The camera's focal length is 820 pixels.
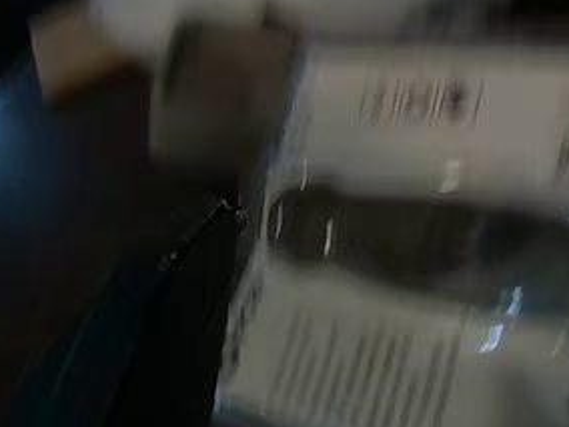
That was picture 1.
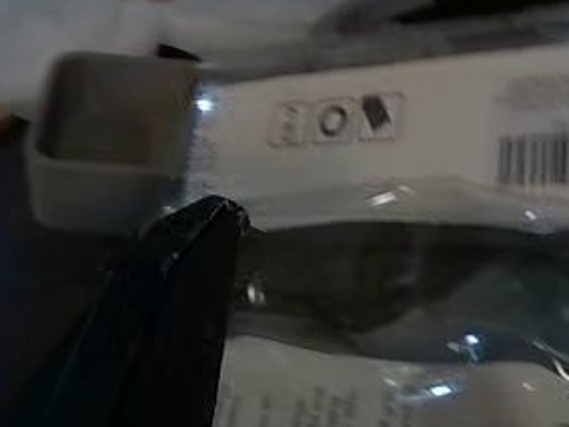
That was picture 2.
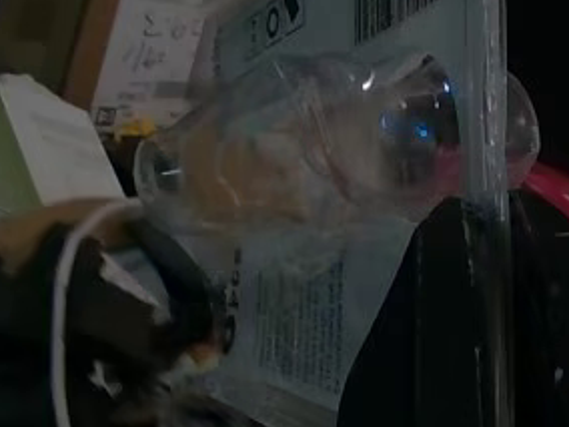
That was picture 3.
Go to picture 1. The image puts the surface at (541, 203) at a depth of 17.9 cm.
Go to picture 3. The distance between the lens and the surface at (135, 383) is 31.5 cm.
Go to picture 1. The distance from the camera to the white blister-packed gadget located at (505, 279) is 17.7 cm.
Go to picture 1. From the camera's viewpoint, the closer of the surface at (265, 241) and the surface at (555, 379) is the surface at (555, 379).
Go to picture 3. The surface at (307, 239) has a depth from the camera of 16.1 cm.
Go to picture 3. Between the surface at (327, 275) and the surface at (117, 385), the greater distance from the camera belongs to the surface at (117, 385).
